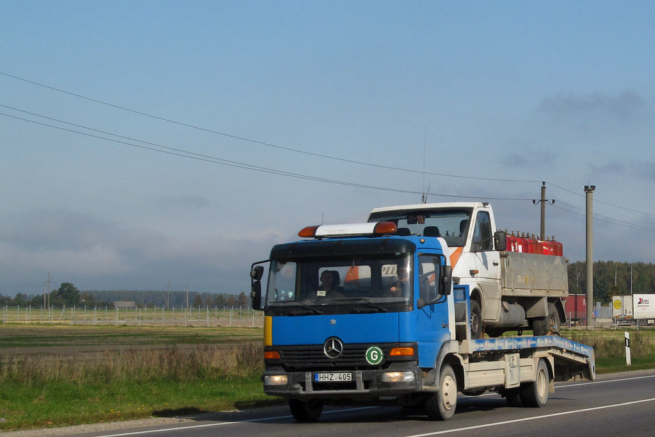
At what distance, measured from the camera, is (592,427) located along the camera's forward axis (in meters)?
11.9

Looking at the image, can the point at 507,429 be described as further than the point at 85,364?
No

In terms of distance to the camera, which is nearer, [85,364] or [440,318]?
[440,318]

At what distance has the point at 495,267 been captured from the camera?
15348 mm

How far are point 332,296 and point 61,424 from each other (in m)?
5.39

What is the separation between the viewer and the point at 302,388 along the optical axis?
39.4 ft

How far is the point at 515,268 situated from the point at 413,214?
257cm

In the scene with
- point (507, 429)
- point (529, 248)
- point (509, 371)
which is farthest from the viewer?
point (529, 248)

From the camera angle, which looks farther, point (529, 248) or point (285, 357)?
point (529, 248)

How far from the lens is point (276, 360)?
12.3 metres

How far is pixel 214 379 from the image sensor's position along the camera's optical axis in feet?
68.3

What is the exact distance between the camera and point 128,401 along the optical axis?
55.3ft

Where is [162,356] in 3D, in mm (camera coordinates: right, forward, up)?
(-4149, 21014, -3468)

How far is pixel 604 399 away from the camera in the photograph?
1674 centimetres

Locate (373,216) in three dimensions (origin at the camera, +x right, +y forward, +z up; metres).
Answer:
(0.88, 15.79, 0.03)

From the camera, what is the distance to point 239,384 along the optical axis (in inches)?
796

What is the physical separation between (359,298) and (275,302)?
1300 mm

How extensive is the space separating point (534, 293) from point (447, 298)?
5016mm

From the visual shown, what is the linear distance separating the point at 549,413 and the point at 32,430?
8442 mm

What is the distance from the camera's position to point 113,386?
18.4m

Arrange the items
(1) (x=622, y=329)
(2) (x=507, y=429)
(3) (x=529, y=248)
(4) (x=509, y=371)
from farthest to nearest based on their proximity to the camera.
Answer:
1. (1) (x=622, y=329)
2. (3) (x=529, y=248)
3. (4) (x=509, y=371)
4. (2) (x=507, y=429)

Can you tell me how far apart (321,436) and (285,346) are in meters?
1.55

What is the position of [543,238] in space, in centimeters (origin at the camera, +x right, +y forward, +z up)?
(482, 1852, -45)
